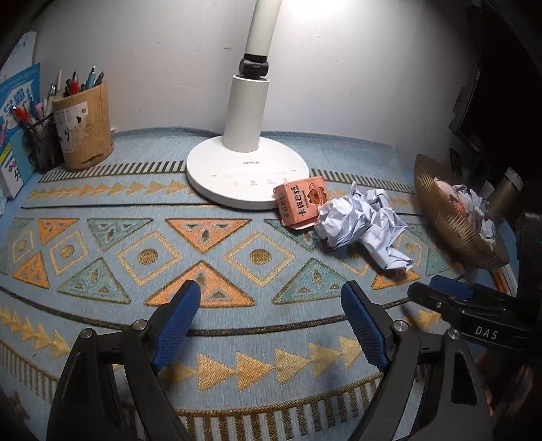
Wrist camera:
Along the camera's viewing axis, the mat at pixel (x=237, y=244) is nineteen centimetres out.
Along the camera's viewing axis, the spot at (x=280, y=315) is fifteen centimetres out.
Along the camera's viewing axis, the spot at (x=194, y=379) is ten centimetres out.
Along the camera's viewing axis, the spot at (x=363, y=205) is eighteen centimetres out.
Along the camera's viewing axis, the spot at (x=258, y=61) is nineteen centimetres out.
